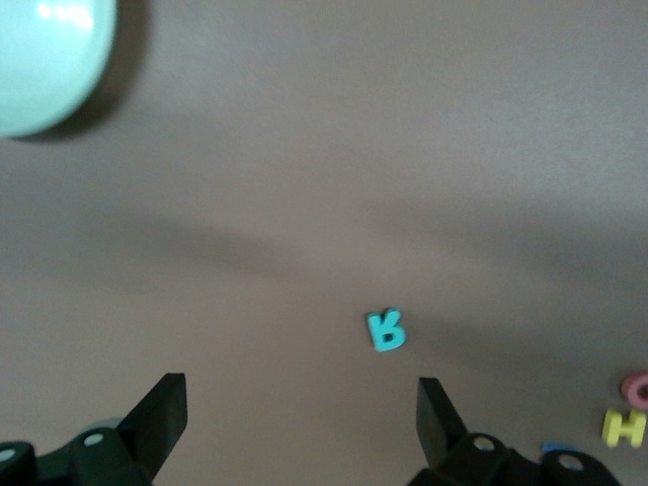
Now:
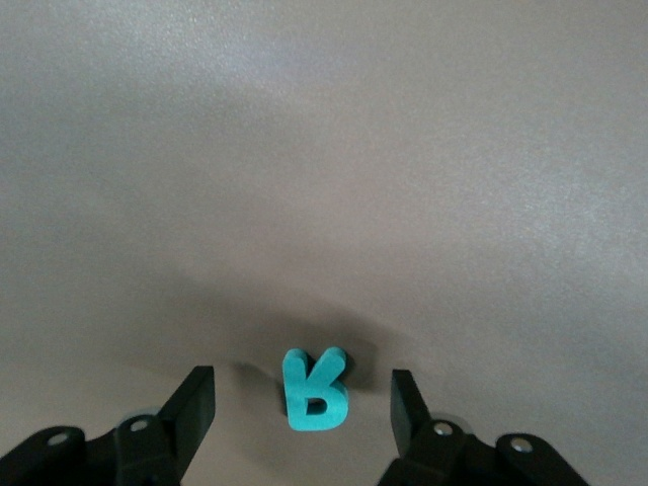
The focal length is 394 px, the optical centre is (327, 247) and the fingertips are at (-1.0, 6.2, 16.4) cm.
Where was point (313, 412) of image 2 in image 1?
[387, 340]
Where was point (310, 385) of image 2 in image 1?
[383, 328]
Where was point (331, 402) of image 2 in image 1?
[396, 334]
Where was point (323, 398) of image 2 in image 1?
[391, 333]
